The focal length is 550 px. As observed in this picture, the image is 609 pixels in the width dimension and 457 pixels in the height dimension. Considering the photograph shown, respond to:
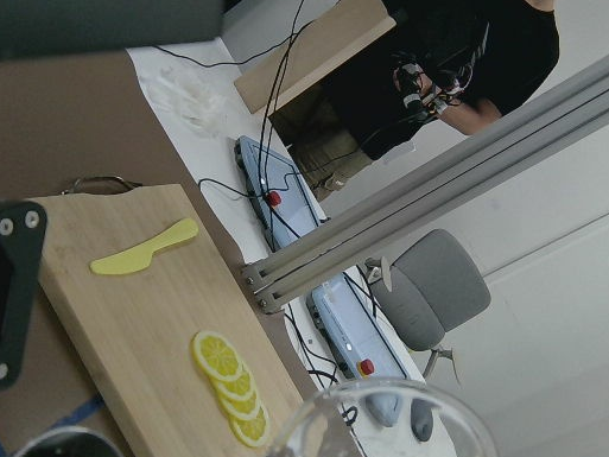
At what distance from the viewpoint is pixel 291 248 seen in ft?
2.195

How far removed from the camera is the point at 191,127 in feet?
3.400

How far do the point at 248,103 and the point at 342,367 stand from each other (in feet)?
2.195

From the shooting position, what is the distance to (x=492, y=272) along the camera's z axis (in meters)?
2.502

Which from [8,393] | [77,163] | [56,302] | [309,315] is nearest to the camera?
[8,393]

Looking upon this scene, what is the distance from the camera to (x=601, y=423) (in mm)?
2454

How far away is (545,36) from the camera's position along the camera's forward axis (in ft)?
5.037

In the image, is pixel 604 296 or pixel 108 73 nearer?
pixel 108 73

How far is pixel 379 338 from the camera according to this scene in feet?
3.917

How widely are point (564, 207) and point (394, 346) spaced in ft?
4.667

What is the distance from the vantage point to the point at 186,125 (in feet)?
3.369

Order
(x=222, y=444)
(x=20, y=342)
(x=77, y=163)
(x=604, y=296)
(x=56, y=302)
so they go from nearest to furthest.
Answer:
(x=20, y=342) < (x=56, y=302) < (x=222, y=444) < (x=77, y=163) < (x=604, y=296)

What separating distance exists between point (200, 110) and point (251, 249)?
11.24 inches

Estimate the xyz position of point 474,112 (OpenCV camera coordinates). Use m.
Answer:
(0.503, -0.345, 1.602)

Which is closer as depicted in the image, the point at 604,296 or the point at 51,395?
the point at 51,395

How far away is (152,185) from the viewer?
64.8 centimetres

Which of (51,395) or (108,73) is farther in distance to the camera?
(108,73)

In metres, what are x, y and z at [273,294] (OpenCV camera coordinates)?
(-0.038, 0.083, 0.689)

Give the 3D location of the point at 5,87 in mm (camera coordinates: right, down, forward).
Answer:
(-281, -133, 531)

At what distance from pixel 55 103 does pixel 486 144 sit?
1.486 feet

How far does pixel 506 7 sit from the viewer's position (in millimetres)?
1514

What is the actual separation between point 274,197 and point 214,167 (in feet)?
0.414

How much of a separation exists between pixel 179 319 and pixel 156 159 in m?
0.231
